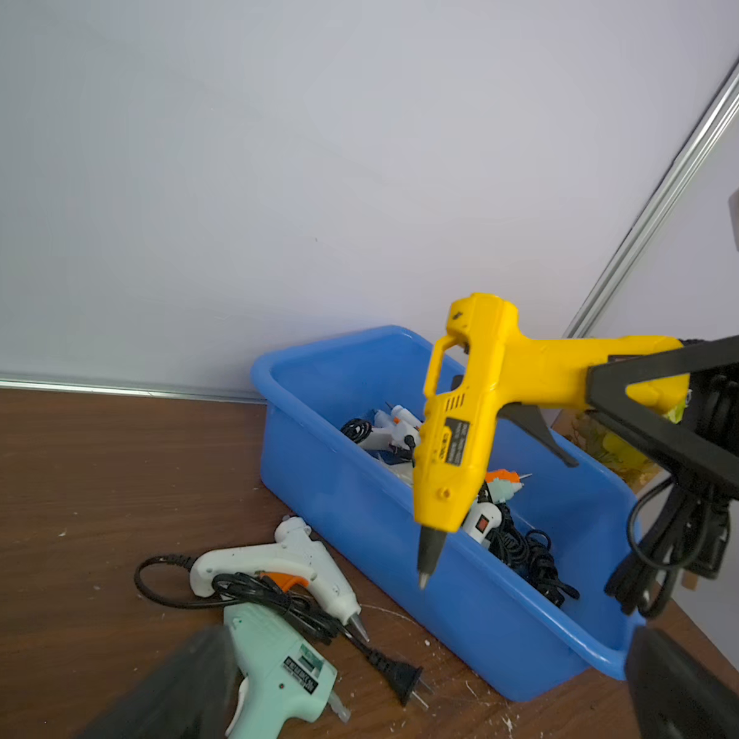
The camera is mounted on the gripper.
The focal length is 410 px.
Operator: If the picture were mirrored horizontally, on which side of the white glue gun @ (x=295, y=555) would the yellow glue gun @ (x=521, y=373) show up, right or left?
a: right
b: left
Robot: b
Operator: Should the gripper head right in the camera's view if it wants to get sideways closer to the yellow glue gun @ (x=521, y=373)?
a: yes
b: no
Robot: a
Operator: If a banner gradually covered the image from the bottom up, which of the yellow glue gun @ (x=521, y=373) or the white glue gun @ (x=295, y=555) would be hidden first?
a: the yellow glue gun
b: the white glue gun
Robot: b
Operator: If a point cloud filter discards everything beyond a cutoff distance, which of the yellow glue gun @ (x=521, y=373) or the white glue gun @ (x=295, y=555) could survive while the other is cut?
a: the yellow glue gun
b: the white glue gun
Robot: a
Operator: Suppose we store range-from-camera for the white glue gun @ (x=295, y=555) and the yellow glue gun @ (x=521, y=373). Which gets the maximum of the two ranges, the yellow glue gun @ (x=521, y=373) or the white glue gun @ (x=295, y=555)?
a: the yellow glue gun
b: the white glue gun
Robot: b
Operator: Does a leftward nudge carry the storage box @ (x=526, y=642) toward the centre or away from the centre of the image?
a: away from the centre
b: toward the centre
Robot: b
